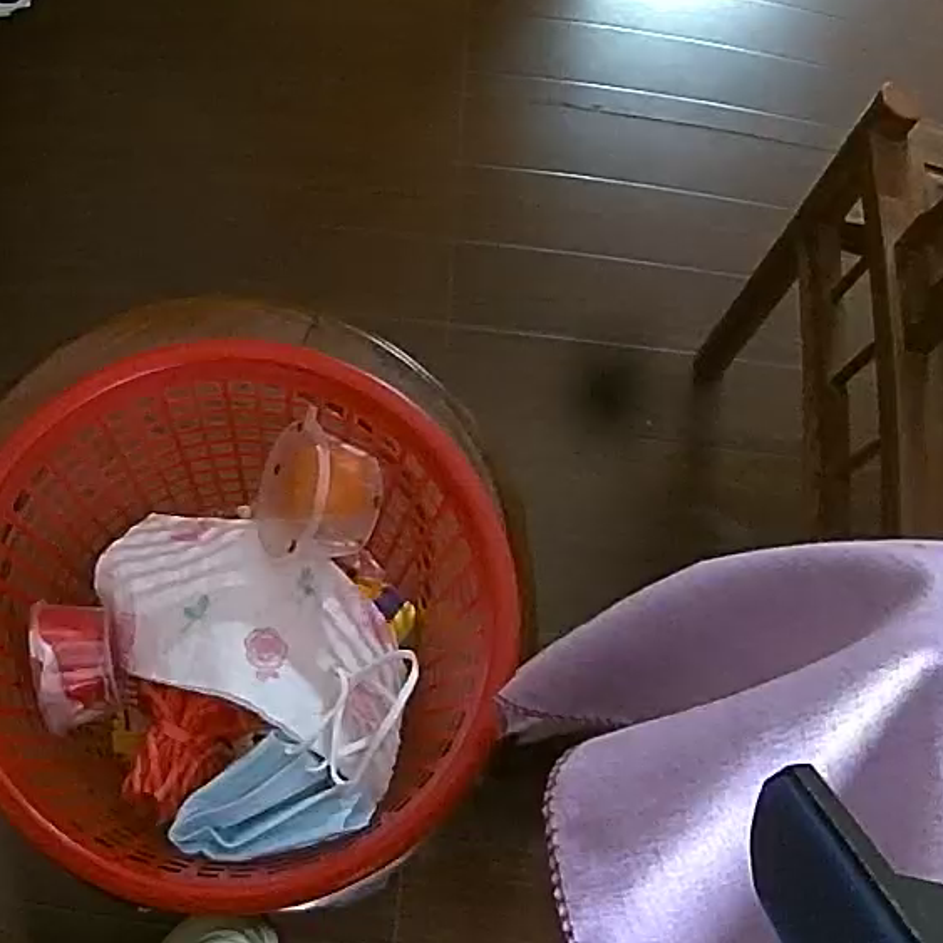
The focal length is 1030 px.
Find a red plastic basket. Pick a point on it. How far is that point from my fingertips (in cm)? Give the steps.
Where the fingertips would meet: pixel (359, 778), depth ~ 12.9 cm
Red plastic basket: pixel (173, 429), depth ~ 42.3 cm
Ahead = object depth - fingertip depth = 42.3 - 12.9 = 29.4 cm
Right of the fingertips ~ -7.5 cm
Down from the fingertips ~ -6.3 cm
Total distance = sqrt(ahead**2 + right**2 + down**2) = sqrt(29.4**2 + (-7.5)**2 + (-6.3)**2) = 31.0 cm
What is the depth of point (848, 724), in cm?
16.4
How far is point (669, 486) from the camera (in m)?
0.978
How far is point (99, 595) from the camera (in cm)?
43.0
